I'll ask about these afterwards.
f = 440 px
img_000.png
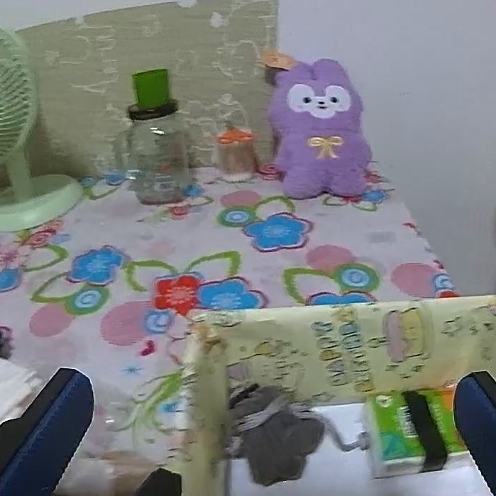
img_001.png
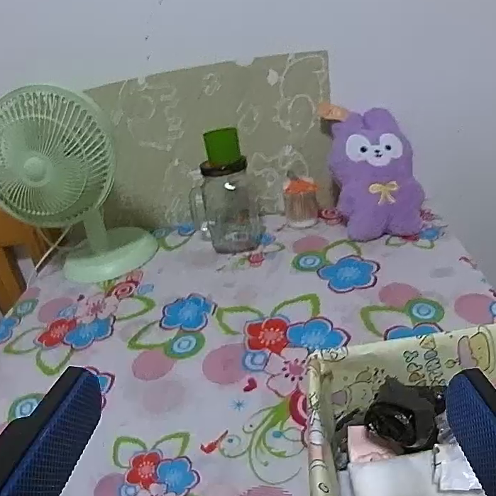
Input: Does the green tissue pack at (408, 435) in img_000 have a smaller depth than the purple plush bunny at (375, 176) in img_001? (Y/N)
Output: Y.
